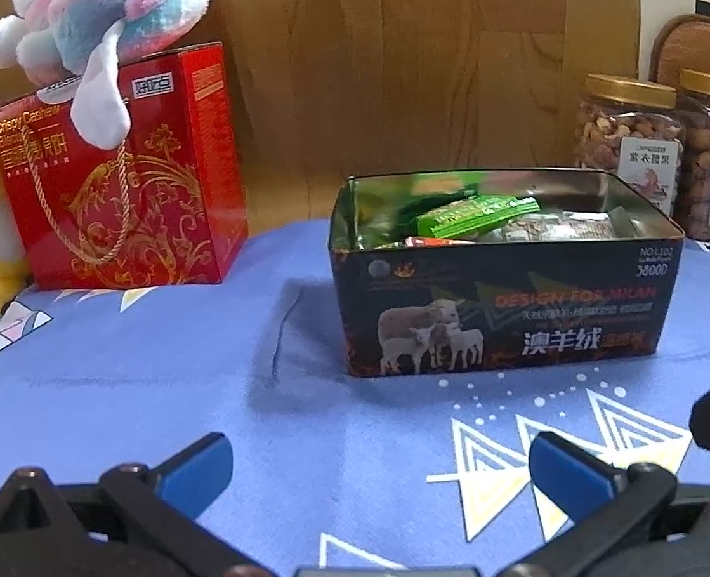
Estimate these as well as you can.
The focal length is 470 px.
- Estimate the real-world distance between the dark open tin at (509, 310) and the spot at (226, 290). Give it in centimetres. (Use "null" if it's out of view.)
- 22.6 centimetres.
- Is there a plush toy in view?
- Yes.
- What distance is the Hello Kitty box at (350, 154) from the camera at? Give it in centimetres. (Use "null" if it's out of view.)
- null
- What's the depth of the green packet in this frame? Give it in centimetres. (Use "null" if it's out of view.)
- 29.1 centimetres.
